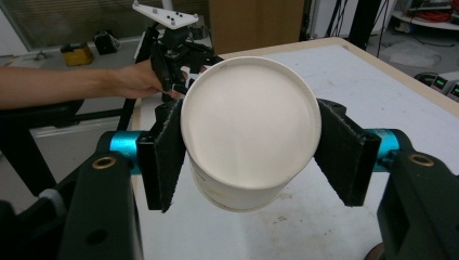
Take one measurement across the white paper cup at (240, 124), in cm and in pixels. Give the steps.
Physical size ≈ 5.5 cm
Endpoints: (196, 80), (292, 177)
Size in the image = sqrt((292 - 196)^2 + (177 - 80)^2) = 136 px
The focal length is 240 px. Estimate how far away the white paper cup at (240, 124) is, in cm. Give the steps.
Depth = focal length * physical size / size in the image = 240 * 5.5 / 136 = 9.7 cm
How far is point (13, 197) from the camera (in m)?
1.111
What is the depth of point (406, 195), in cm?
6.2
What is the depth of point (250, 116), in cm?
9.9
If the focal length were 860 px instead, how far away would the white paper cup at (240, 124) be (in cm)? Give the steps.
Depth = focal length * physical size / size in the image = 860 * 5.5 / 136 = 34.8 cm
